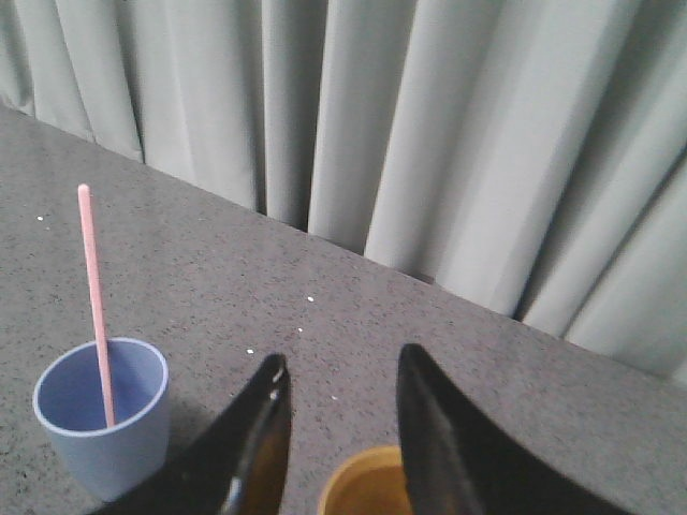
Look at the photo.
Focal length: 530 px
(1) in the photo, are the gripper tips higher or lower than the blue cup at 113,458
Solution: higher
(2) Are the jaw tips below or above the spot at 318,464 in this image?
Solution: above
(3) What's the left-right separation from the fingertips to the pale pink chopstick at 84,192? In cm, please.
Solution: left: 16.1cm
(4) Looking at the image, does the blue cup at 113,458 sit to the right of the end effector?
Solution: no
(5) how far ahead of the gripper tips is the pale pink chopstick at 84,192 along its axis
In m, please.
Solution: 0.218m
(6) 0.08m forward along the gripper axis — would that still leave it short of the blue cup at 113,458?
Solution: yes
